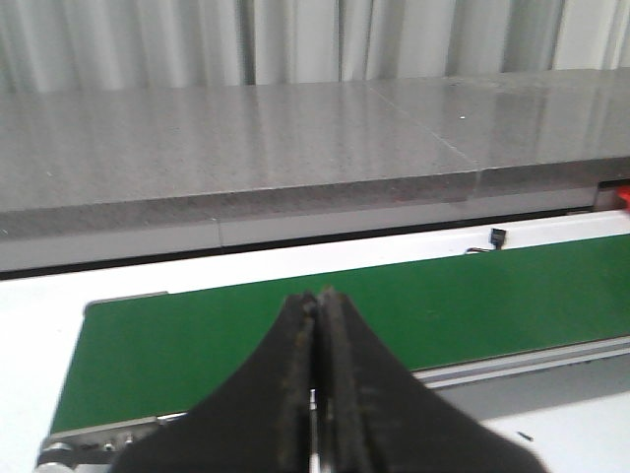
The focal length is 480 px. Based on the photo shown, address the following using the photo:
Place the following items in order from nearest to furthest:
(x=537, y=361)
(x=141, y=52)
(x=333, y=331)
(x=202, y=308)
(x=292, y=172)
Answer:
(x=333, y=331)
(x=537, y=361)
(x=202, y=308)
(x=292, y=172)
(x=141, y=52)

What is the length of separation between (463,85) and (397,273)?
796 mm

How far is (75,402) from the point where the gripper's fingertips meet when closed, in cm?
32.5

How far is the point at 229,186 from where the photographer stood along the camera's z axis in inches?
25.81

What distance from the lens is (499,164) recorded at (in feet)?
2.360

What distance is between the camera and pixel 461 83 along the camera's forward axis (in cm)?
117.4

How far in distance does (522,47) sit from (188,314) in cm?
118.3

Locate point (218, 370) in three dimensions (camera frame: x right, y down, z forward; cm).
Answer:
(-7.9, 12.4, 39.4)

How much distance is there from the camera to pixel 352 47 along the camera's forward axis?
3.776 ft

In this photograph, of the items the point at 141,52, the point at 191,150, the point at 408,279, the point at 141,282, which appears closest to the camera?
the point at 408,279

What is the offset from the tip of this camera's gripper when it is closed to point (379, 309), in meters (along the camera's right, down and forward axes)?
(0.061, 0.056, 0.345)

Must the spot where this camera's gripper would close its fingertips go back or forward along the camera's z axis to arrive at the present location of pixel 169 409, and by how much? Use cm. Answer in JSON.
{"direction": "forward", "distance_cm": 24.4}

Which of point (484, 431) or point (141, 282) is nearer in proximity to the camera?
point (484, 431)

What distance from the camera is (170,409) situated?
36.0cm

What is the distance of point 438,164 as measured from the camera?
2.369 feet

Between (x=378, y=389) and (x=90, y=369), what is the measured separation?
1.278ft

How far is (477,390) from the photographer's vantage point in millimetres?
467

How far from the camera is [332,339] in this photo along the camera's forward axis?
0.292 ft

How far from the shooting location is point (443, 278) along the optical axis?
0.506 m

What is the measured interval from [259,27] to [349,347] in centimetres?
111.6

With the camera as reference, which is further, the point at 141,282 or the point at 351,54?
the point at 351,54

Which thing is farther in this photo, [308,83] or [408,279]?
[308,83]

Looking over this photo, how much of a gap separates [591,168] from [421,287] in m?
0.421

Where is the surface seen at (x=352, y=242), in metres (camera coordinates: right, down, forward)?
(0.054, 0.039, 0.710)

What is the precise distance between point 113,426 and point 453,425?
0.348 metres

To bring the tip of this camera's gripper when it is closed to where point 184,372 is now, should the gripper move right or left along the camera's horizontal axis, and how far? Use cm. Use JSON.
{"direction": "left", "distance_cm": 10.5}

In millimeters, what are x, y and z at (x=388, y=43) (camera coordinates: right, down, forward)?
(176, -419, 1184)
